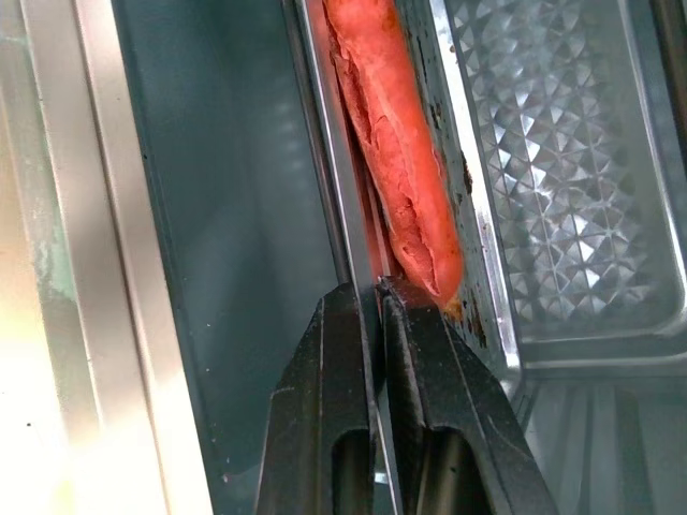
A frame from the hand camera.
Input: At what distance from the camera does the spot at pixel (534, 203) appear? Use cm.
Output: 24.2
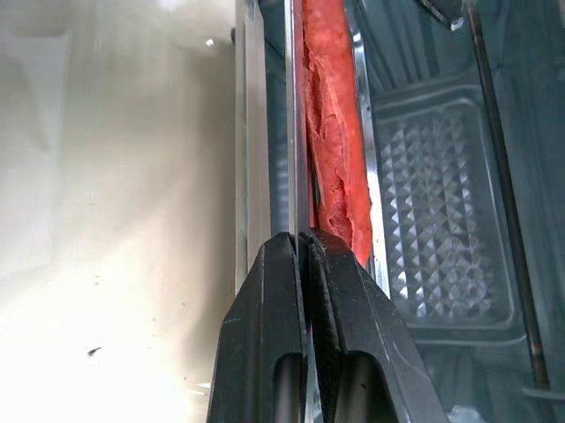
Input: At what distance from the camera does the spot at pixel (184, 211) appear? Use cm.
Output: 21.3
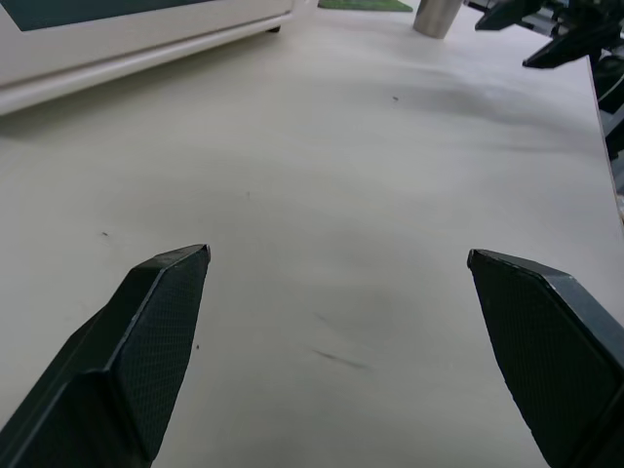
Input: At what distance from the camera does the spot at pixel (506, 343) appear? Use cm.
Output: 8.3
